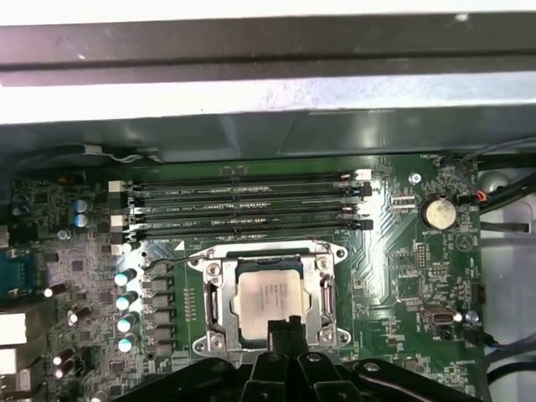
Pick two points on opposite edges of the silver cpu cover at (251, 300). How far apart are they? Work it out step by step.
True span ≈ 8.2 cm
Edges: (204, 303), (334, 295)
Span in the image = sqrt((334 - 204)^2 + (303 - 295)^2) = 130 px
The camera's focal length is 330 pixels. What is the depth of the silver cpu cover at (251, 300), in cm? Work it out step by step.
Distance from the camera = focal length * true span / span in the image = 330 * 8.2 / 130 = 20.8 cm
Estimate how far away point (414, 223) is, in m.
0.22
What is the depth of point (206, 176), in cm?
21.2
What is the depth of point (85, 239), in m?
0.21
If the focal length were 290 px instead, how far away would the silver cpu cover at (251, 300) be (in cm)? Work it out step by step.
Distance from the camera = focal length * true span / span in the image = 290 * 8.2 / 130 = 18.3 cm
